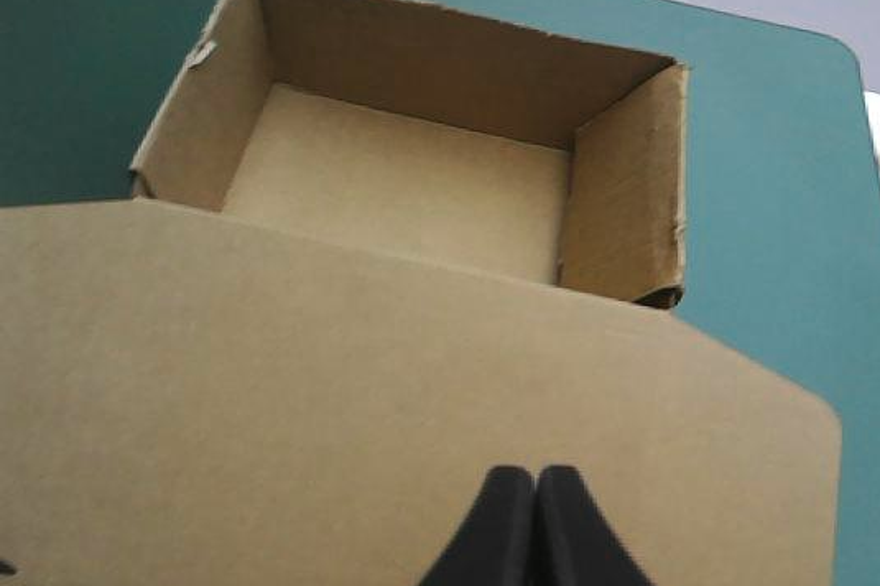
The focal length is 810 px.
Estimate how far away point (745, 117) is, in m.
0.670
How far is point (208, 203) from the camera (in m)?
0.496
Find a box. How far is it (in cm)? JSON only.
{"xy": [341, 114], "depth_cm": 58.1}
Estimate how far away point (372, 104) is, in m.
0.584
